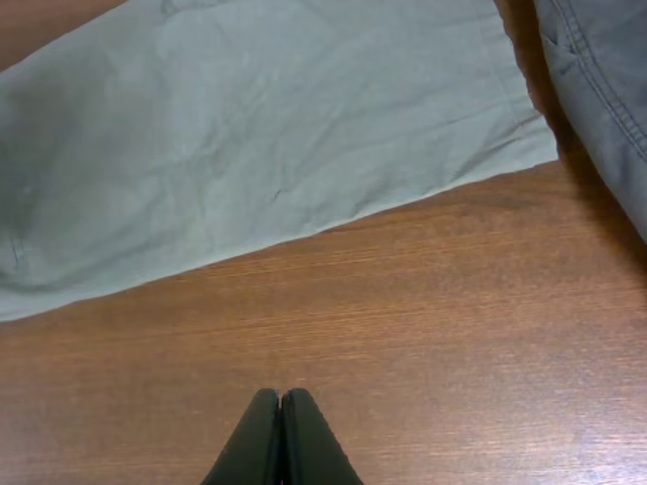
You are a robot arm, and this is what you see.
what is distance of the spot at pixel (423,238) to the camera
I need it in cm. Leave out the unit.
39.0
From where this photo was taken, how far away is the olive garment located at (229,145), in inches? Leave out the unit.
16.4
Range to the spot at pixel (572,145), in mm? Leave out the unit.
403
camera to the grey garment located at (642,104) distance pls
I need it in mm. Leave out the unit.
363
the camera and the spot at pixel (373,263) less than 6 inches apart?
No.
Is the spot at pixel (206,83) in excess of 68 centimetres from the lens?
No.
